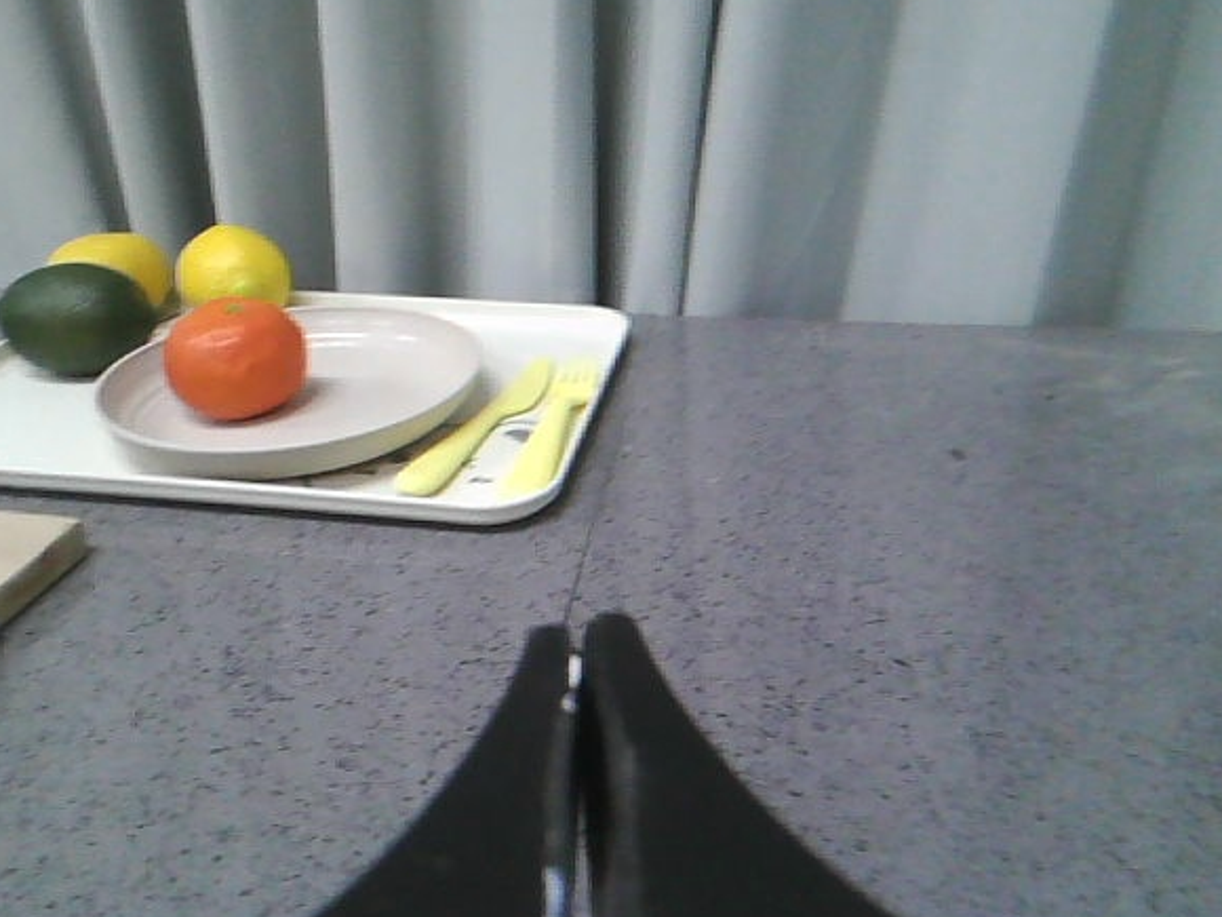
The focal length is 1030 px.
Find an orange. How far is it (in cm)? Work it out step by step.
Position in the image: (237, 348)
Edge pixels: (235, 298), (235, 420)
Apparent span = 420 - 298 = 122 px
True span: about 6.5 cm
Distance from the camera = focal length * true span / apparent span = 1030 * 6.5 / 122 = 54.9 cm
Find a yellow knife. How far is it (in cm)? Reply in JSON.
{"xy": [435, 469], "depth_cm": 49.2}
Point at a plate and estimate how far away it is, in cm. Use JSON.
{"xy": [392, 374], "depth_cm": 61.9}
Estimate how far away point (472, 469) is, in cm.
50.6
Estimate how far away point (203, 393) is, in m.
0.526
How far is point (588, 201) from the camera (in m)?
0.704
